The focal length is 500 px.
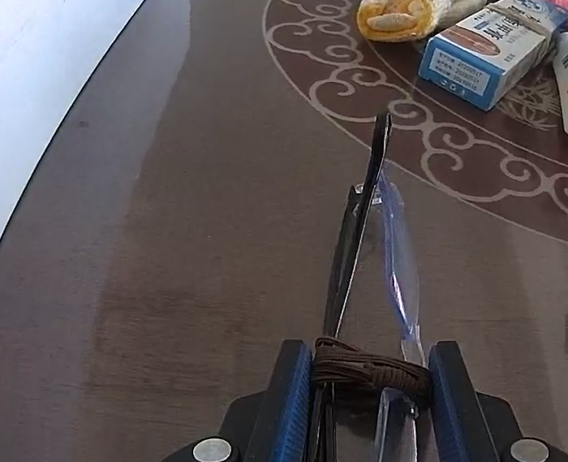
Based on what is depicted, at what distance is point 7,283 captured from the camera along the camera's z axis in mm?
138

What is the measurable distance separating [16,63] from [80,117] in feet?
0.166

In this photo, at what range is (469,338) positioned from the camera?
5.32 inches

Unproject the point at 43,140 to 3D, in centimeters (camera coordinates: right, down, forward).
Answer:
(-9.3, -3.4, 17.2)

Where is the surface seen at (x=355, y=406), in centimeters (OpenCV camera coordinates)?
(1.7, 4.4, 11.9)

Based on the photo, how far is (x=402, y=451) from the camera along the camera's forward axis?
10.5 centimetres

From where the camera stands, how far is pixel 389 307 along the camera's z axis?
0.464 ft

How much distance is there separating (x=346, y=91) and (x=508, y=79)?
7.7 centimetres

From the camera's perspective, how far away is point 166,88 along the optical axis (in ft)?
0.677

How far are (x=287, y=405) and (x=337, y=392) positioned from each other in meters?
0.032

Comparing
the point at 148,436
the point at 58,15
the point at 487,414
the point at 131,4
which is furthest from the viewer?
the point at 131,4

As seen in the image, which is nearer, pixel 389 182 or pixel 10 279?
pixel 10 279

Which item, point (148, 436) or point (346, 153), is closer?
point (148, 436)

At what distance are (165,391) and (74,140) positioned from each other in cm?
10.9

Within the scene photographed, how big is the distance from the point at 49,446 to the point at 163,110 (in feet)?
0.438

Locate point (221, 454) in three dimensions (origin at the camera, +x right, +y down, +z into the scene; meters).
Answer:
(-0.011, 0.037, 0.076)

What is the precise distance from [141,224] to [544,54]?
0.228 meters

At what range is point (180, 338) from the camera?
0.131m

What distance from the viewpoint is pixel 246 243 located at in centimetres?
15.4

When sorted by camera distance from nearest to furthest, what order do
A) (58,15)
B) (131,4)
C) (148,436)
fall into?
1. (148,436)
2. (58,15)
3. (131,4)

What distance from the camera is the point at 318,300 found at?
0.142 m

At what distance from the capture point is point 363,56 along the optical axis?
23.4 centimetres
